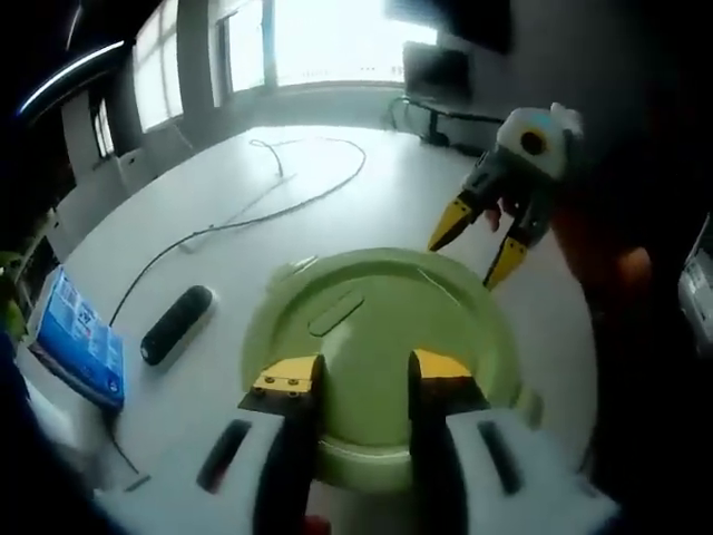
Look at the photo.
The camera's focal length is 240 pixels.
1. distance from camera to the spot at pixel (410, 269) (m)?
I'd say 0.167 metres.
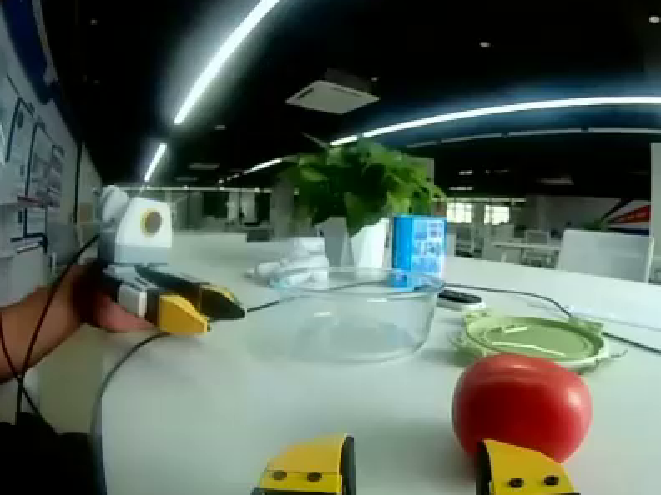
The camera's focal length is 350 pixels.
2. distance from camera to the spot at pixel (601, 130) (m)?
I'd say 3.714 metres.
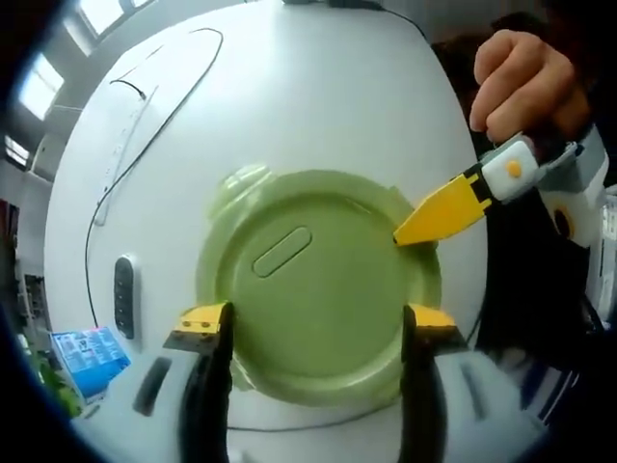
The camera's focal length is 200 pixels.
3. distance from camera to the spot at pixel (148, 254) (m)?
I'd say 0.194 metres.
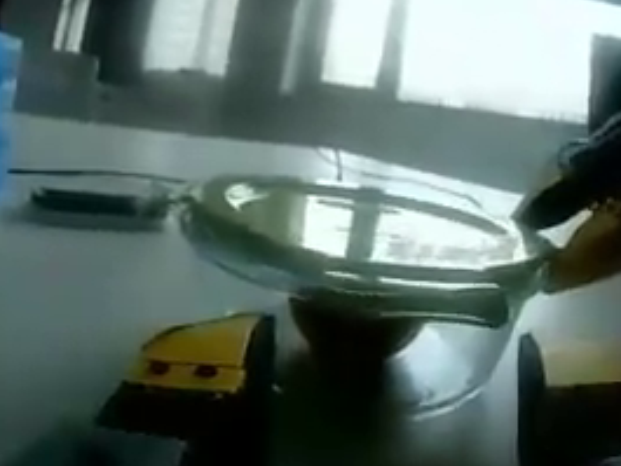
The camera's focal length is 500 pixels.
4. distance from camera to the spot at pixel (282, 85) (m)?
I'd say 2.515 metres.
